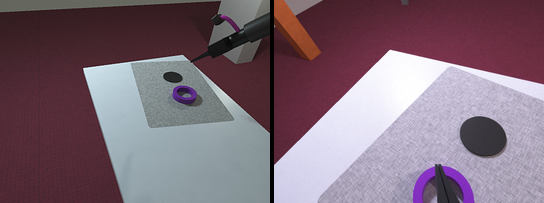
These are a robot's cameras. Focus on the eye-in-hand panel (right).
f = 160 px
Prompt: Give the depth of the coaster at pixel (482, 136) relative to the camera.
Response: Approx. 13.9 in

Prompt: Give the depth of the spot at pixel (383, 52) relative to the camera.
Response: Approx. 86.7 in

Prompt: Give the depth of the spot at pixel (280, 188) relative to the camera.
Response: Approx. 14.6 in

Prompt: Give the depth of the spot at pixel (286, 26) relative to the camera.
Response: Approx. 80.7 in

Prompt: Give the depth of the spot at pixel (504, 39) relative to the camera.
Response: Approx. 75.3 in

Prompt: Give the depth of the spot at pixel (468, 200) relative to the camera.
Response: Approx. 10.4 in

